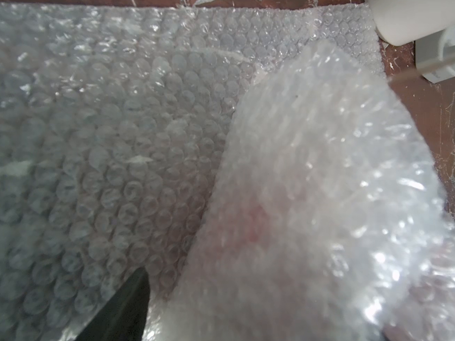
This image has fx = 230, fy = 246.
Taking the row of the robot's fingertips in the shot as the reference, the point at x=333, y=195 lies above it.
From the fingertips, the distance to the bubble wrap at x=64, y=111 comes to 10.1 cm.
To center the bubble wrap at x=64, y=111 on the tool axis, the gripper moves 7.6 cm to the left and 5.1 cm up.
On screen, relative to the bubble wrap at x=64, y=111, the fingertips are lower.
